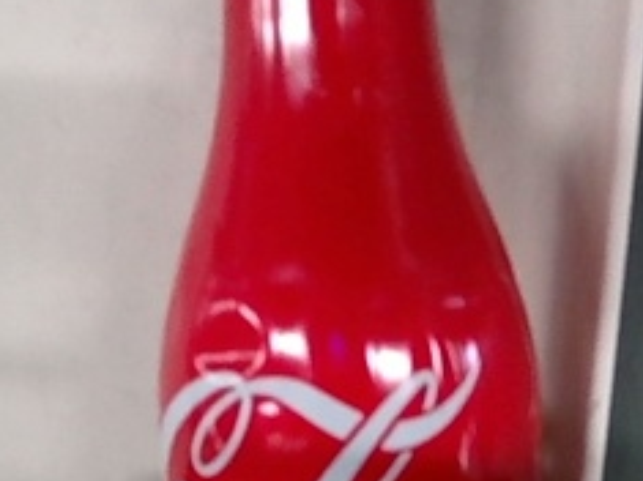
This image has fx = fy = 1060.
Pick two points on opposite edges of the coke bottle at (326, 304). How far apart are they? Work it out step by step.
Physical size ≈ 4.9 cm
Edges: (171, 304), (521, 304)
Size in pixels = 521 − 171 = 350 px
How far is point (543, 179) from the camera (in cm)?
18.0
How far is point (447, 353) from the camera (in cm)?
13.8
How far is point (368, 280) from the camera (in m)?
0.14
